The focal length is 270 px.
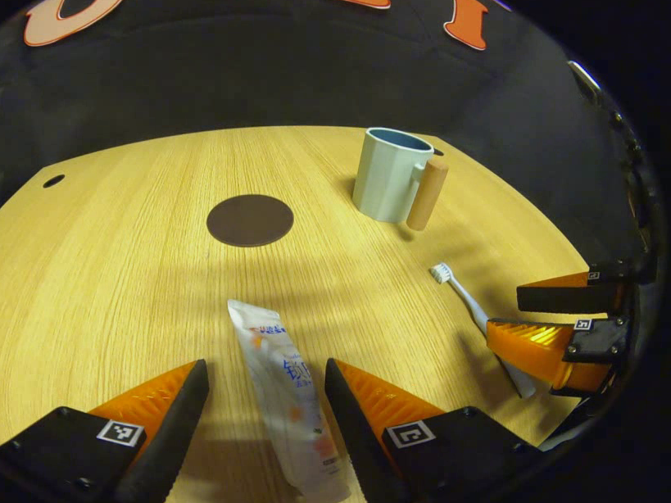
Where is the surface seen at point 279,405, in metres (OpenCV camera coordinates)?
(-0.026, 0.099, 0.123)

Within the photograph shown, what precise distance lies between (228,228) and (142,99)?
1.363 feet

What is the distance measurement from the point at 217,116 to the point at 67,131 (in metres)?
0.352

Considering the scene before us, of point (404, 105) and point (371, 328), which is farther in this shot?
point (404, 105)

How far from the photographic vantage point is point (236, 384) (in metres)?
0.135

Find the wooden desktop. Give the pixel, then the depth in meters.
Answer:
(103, 266), 0.170 meters

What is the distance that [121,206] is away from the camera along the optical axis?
23.3 cm

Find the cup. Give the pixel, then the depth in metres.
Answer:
[392,172], 0.241 metres

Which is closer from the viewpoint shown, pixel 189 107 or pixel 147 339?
pixel 147 339

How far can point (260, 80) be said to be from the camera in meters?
0.401

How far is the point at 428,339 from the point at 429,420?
11.7 cm

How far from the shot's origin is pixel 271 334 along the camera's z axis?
15.6 cm

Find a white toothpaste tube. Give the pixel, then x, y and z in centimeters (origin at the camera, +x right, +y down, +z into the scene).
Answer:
(283, 393), at (-2.4, 9.3, 12.8)

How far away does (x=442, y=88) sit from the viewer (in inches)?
20.54

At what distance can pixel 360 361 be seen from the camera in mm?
165

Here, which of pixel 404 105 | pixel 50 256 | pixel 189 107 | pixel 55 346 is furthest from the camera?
pixel 404 105

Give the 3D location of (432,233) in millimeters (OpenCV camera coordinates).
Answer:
(113, -23, 286)

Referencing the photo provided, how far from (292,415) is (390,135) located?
294 mm

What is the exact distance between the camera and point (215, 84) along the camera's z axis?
371mm

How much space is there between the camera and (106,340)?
12.5 cm
